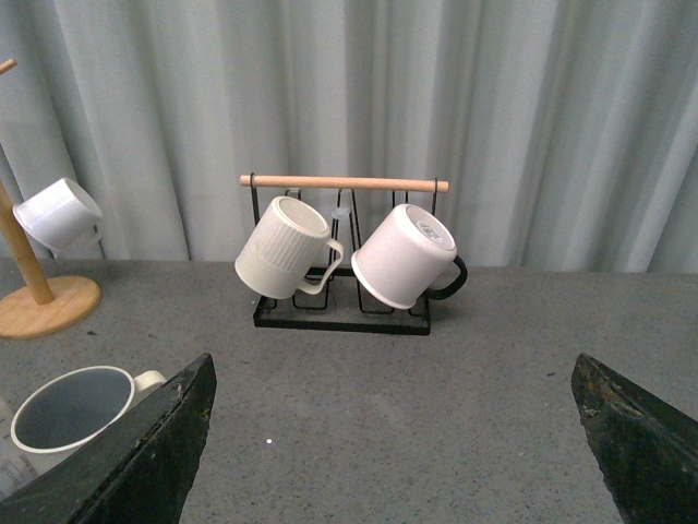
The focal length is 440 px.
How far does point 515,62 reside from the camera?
0.554 m

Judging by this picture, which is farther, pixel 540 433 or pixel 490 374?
pixel 490 374

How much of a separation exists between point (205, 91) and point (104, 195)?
239mm

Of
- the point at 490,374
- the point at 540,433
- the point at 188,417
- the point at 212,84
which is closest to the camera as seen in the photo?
the point at 188,417

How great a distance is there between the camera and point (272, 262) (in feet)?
1.590

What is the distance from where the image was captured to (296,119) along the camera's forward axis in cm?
61.5

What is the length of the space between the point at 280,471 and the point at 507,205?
48.1 centimetres

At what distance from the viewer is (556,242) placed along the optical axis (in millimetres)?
691

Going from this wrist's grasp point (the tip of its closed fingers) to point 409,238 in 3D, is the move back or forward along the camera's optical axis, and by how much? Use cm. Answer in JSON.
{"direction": "forward", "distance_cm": 34.9}

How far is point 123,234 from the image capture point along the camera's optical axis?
0.675 m

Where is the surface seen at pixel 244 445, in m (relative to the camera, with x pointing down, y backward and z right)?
(0.167, -0.403, -0.098)

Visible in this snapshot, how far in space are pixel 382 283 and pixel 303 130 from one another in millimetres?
276

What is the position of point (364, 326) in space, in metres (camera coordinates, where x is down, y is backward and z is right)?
(0.075, -0.543, 0.019)

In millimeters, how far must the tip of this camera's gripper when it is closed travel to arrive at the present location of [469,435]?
359

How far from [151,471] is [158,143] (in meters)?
0.622

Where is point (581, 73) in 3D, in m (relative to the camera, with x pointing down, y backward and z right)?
(-0.259, -0.576, 0.311)

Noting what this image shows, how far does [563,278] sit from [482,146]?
23.8 centimetres

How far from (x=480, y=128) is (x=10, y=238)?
63.4 centimetres

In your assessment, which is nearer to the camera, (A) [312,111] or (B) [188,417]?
(B) [188,417]

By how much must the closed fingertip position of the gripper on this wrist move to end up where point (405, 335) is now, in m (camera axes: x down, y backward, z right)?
(0.063, -0.440, 0.061)

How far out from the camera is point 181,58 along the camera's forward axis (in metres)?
0.552

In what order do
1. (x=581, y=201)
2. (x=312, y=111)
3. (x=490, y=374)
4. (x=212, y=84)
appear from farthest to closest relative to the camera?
(x=581, y=201) → (x=312, y=111) → (x=212, y=84) → (x=490, y=374)

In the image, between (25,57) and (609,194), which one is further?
(609,194)

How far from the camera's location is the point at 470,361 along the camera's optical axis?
50.0 cm

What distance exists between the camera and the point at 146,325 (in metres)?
0.558

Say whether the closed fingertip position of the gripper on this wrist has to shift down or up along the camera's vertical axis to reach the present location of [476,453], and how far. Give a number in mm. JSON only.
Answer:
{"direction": "down", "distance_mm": 149}

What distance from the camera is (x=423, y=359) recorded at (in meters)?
0.503
